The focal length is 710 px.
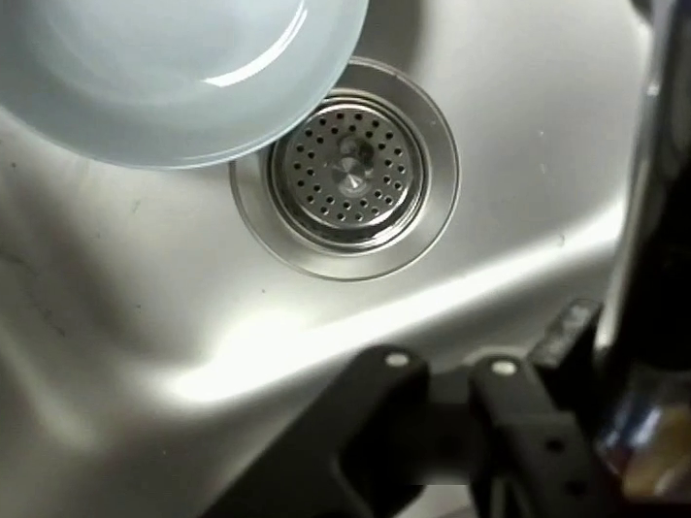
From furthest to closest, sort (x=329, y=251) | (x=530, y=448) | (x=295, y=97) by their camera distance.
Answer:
1. (x=329, y=251)
2. (x=295, y=97)
3. (x=530, y=448)

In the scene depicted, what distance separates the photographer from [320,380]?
0.420 metres

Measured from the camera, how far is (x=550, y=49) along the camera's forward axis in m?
0.367

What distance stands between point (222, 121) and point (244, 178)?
0.038m

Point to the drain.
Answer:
(347, 166)

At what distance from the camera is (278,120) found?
34.9 centimetres

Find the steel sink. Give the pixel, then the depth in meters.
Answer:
[505, 48], 0.368 meters

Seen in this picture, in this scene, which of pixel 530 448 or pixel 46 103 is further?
pixel 46 103

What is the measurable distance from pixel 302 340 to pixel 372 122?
0.431ft

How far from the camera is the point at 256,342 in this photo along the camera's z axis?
0.420 meters

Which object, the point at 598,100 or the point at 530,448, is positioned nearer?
the point at 530,448

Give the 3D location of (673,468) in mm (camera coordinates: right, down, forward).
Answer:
(51, 33, 106)

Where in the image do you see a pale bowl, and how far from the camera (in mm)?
(144, 39), 369 mm

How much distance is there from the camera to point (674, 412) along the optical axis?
112 mm

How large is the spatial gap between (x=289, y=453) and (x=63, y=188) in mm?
333

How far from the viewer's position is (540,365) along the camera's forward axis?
0.410ft

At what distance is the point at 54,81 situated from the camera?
365 millimetres

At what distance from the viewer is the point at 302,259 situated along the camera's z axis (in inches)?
15.97

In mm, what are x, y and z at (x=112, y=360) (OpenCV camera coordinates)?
(-130, 58, 423)

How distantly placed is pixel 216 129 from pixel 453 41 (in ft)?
0.423
